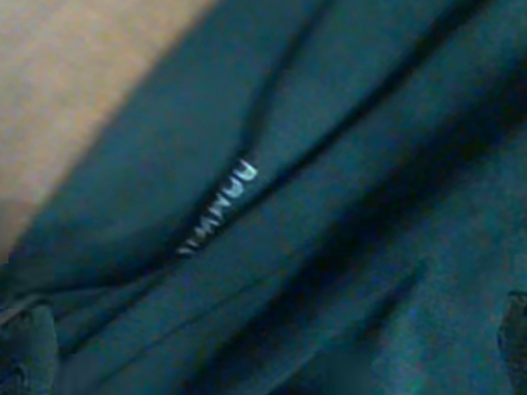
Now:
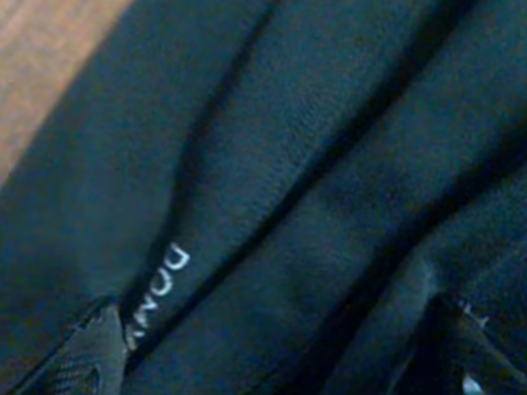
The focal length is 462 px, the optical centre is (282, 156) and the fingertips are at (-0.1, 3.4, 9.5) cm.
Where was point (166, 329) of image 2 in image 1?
[232, 219]
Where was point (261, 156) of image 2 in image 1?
[311, 109]
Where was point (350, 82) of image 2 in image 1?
[379, 60]
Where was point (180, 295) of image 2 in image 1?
[248, 195]
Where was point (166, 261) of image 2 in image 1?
[237, 172]
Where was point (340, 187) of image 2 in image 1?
[364, 134]
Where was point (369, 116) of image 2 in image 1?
[389, 85]
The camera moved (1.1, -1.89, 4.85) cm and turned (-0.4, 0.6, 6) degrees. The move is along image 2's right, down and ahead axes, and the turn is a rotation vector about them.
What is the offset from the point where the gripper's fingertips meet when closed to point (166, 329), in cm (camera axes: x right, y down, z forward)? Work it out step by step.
Match in image 1: (232, 219)
Lens distortion: small
With the camera's turn undone = (232, 219) rotated by (0.4, -0.6, -6) degrees = (234, 221)
Disparity in y = 221 − 329 = -108 px
Pixels from centre = 221 − 156 = 65 px
Depth = (focal length × move down − pixels from centre × move ahead) / disparity = (462 × (-1.89) − 65 × 4.85) / (-108) = (-873.18 − 315.25) / (-108) = -1188.43 / (-108) = 11.0 cm
Right of the camera = (x − centre x) × depth / focal length = (166 − 282) × 11.0 / 462 = -2.8 cm
Down from the camera = (y − centre y) × depth / focal length = (329 − 156) × 11.0 / 462 = 4.1 cm
From the fingertips = (right, down, depth) − fingertips = (-2.8, 4.1, 11.0) − (-0.1, 3.4, 9.5) = (-2.7, 0.7, 1.5) cm
If I closed now, would that point be between the fingertips? maybe
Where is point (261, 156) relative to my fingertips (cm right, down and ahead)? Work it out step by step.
Match in image 1: (311, 109)
Lens distortion: small
With the camera's turn undone = (311, 109) rotated by (0.4, -0.6, -6) degrees = (301, 103)
Disparity in y = 103 − 156 = -53 px
Pixels from centre = 103 − 156 = -53 px
Depth = (focal length × move down − pixels from centre × move ahead) / disparity = (462 × (-1.89) − (-53) × 4.85) / (-53) = (-873.18 − (-257.05)) / (-53) = -616.13 / (-53) = 11.6 cm
Right of the camera = (x − centre x) × depth / focal length = (261 − 282) × 11.6 / 462 = -0.5 cm
Down from the camera = (y − centre y) × depth / focal length = (156 − 156) × 11.6 / 462 = 0.0 cm
From the fingertips = (right, down, depth) − fingertips = (-0.5, 0.0, 11.6) − (-0.1, 3.4, 9.5) = (-0.4, -3.4, 2.1) cm
If I closed now, would that point be between the fingertips? no
